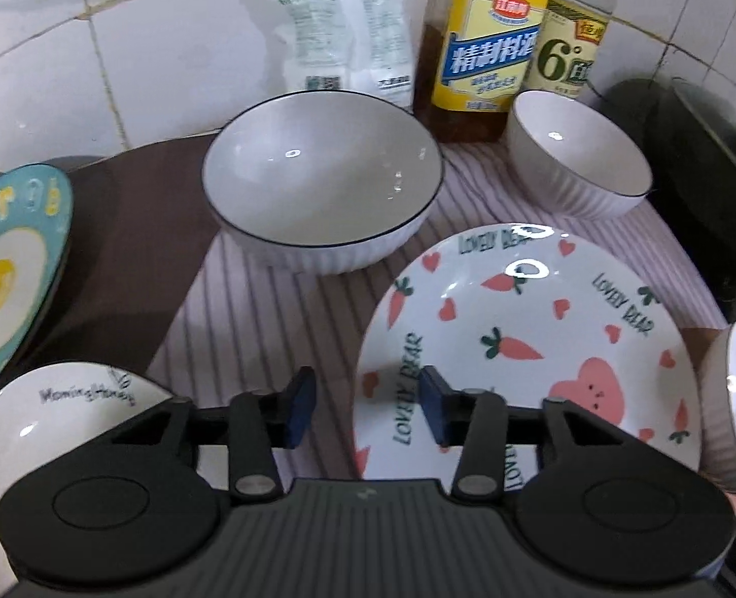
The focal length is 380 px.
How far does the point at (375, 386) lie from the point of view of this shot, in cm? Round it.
16 centimetres or so.

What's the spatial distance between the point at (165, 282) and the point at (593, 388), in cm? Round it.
About 25 centimetres.

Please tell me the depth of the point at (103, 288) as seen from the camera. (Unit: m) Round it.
Depth: 0.19 metres.

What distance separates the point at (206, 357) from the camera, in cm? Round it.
About 18 centimetres from the camera.

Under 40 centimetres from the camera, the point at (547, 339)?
Yes.

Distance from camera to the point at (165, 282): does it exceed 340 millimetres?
No.

